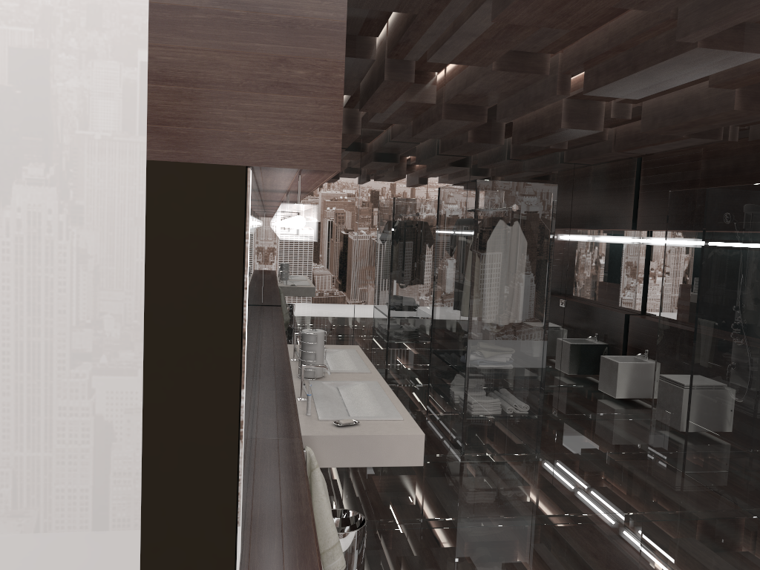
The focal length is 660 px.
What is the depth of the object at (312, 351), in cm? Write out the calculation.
Endpoints: (312, 329), (312, 379)
Actual size ≈ 27.0 cm
Apparent size = 379 − 329 = 50 px
Distance = focal length × actual size ÷ apparent size = 660 × 27.0 ÷ 50 = 356.4 cm
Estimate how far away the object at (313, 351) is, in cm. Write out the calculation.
Endpoints: (311, 329), (311, 379)
Actual size ≈ 26.9 cm
Apparent size = 379 − 329 = 50 px
Distance = focal length × actual size ÷ apparent size = 660 × 26.9 ÷ 50 = 355.1 cm
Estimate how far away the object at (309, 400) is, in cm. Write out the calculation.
Endpoints: (309, 381), (309, 415)
Actual size ≈ 14.7 cm
Apparent size = 415 − 381 = 34 px
Distance = focal length × actual size ÷ apparent size = 660 × 14.7 ÷ 34 = 285.4 cm
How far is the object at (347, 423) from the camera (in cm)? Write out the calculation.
Endpoints: (333, 423), (359, 422)
Actual size ≈ 10.7 cm
Apparent size = √((359 − 333)² + (423 − 422)²) = 26 px
Distance = focal length × actual size ÷ apparent size = 660 × 10.7 ÷ 26 = 271.6 cm
